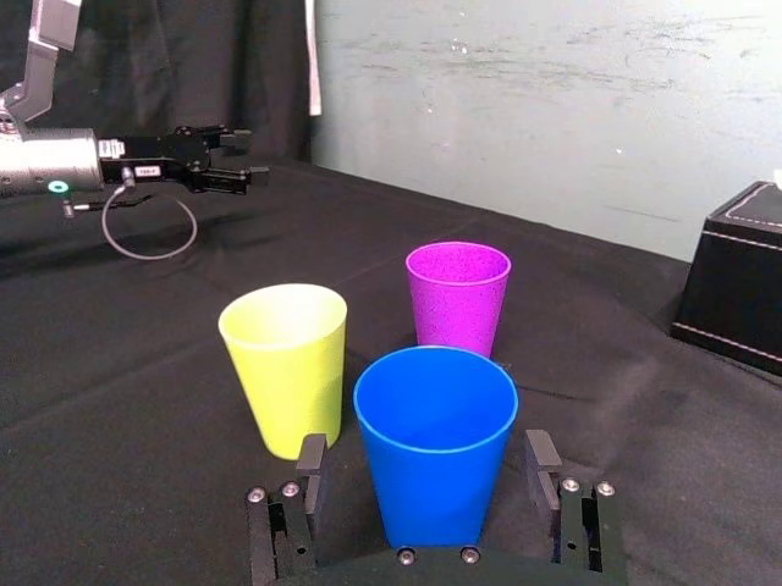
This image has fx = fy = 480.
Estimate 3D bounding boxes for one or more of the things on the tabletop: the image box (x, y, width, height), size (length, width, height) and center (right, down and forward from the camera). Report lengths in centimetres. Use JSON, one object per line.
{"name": "blue plastic cup", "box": [353, 347, 166, 200], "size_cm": [6.2, 6.0, 8.4], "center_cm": [1.8, 7.5, 20.3]}

